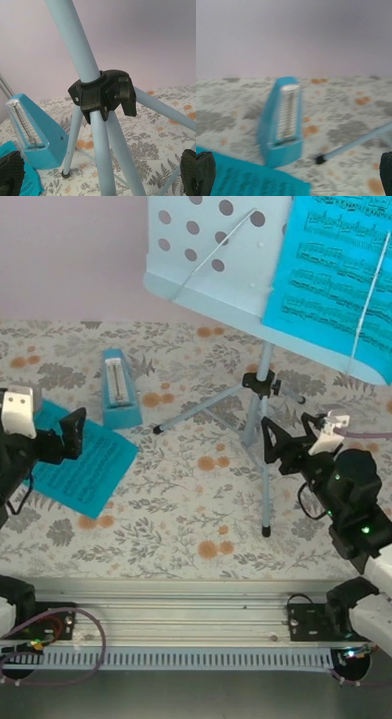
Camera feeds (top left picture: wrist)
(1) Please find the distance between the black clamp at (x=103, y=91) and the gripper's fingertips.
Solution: 0.074 m
